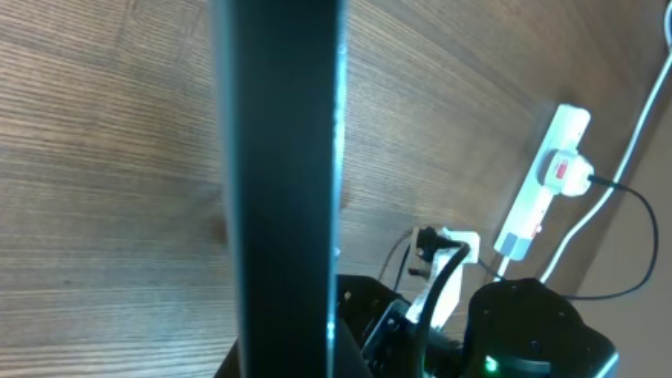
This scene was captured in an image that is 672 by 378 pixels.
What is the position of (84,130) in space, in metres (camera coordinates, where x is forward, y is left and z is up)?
(0.260, 0.137, 0.032)

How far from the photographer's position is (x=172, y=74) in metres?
0.28

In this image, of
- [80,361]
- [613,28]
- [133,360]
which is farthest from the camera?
[613,28]

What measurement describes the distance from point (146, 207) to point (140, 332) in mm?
95

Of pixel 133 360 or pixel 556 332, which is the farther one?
pixel 133 360

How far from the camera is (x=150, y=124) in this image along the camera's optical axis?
284 mm

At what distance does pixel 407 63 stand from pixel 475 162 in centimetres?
17.7

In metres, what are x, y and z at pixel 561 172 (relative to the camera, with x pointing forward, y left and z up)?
(0.604, -0.265, 0.021)

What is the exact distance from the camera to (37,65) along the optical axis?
0.23m

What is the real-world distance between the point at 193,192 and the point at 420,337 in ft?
0.59

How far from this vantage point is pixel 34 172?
25.0 centimetres

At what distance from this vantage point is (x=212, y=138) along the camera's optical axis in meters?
0.32

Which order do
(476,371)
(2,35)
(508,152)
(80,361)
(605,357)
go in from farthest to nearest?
(508,152) > (80,361) > (476,371) > (605,357) > (2,35)

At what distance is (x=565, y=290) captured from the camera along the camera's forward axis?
0.91 metres

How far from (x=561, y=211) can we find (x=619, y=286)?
26.7 centimetres

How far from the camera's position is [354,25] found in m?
0.36

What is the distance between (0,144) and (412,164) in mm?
337

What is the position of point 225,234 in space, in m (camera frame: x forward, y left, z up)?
(0.353, 0.079, -0.033)

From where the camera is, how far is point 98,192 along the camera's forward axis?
278 millimetres

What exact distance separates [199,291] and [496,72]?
0.36 m

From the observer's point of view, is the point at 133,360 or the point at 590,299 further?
the point at 590,299

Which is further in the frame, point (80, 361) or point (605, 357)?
point (80, 361)

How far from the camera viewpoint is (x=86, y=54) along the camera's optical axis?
0.25m
